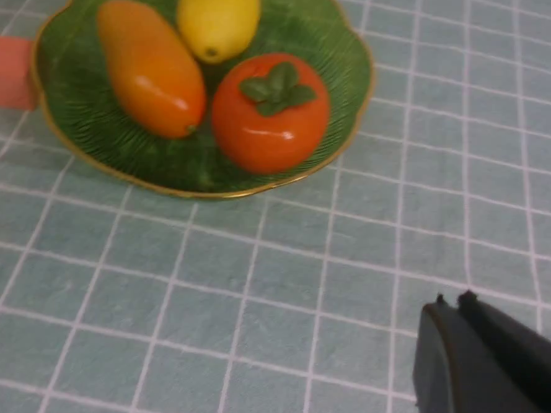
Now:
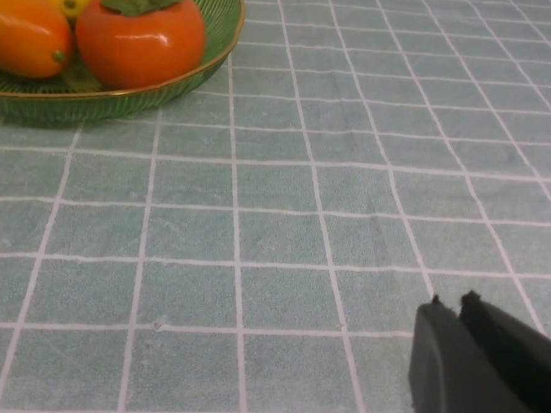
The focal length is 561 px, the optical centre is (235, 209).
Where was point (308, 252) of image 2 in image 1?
[373, 372]
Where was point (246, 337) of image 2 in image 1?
out of view
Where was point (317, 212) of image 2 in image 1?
[389, 328]
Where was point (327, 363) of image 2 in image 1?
out of view
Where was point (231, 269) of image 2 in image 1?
[304, 380]
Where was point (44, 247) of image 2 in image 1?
[157, 331]
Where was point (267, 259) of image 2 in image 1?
[336, 375]
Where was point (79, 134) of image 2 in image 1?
[197, 204]
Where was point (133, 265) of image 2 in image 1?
[224, 362]
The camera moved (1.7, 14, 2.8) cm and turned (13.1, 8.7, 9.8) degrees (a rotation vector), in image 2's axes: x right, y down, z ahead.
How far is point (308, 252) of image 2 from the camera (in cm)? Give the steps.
Same point in image 1: (373, 372)
Lens distortion: small
Corrected for the turn = (373, 372) rotated by (-13.1, -8.7, -9.8) degrees = (332, 494)
Parallax in y = 494 - 252 = 242 px
Pixels from centre = 494 - 209 = 285 px
Depth = (focal length · move down - pixels from centre · move ahead) / parallax = (561 · 14 - 285 · 2.8) / 242 = (7854 - 798) / 242 = 7056 / 242 = 29.2 cm
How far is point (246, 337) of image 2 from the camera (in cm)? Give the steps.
Same point in image 1: out of view, so can't triangulate
Depth ≈ 24.8 cm
